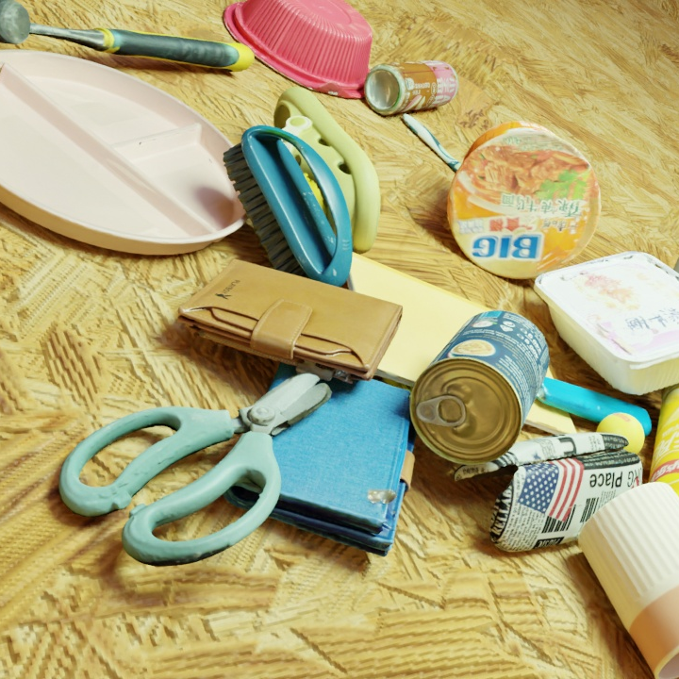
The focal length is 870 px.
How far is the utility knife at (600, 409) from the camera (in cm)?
75.1
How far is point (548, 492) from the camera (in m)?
0.587
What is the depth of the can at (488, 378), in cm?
60.4
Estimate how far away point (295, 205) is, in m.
0.643
